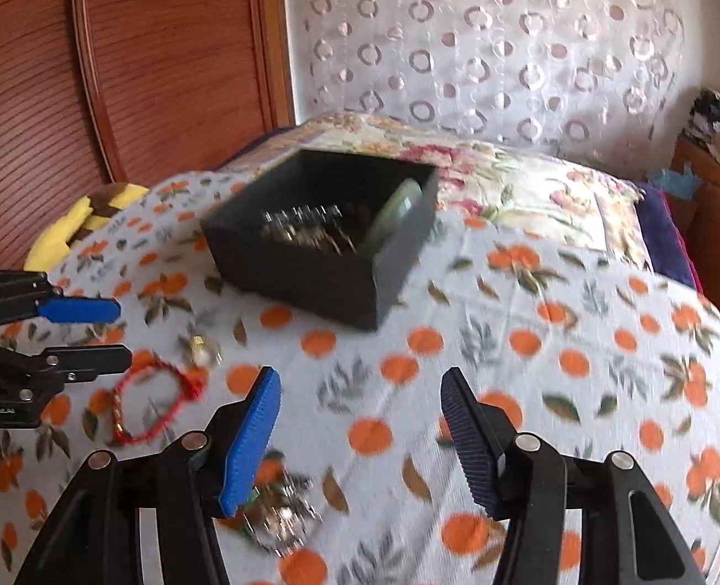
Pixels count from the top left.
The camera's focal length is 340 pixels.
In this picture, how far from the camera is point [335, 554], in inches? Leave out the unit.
4.5
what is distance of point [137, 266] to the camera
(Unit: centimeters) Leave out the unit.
26.9
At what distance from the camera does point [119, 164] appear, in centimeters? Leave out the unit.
70.9
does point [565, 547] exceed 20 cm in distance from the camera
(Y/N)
N
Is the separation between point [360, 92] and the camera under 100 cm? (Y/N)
N
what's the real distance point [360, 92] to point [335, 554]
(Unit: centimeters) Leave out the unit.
226.2
